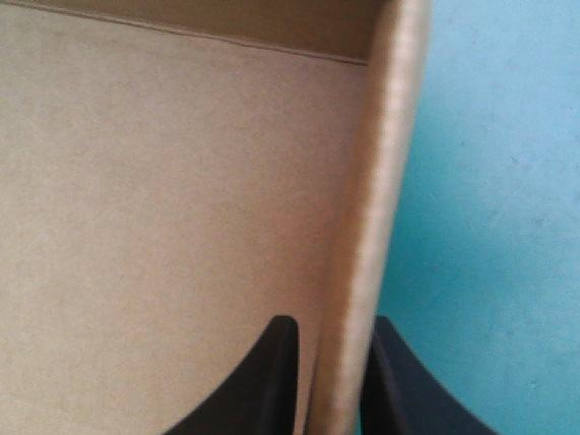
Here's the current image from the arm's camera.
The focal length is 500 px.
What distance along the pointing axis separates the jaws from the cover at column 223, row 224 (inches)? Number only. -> 1.6
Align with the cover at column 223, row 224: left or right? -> left
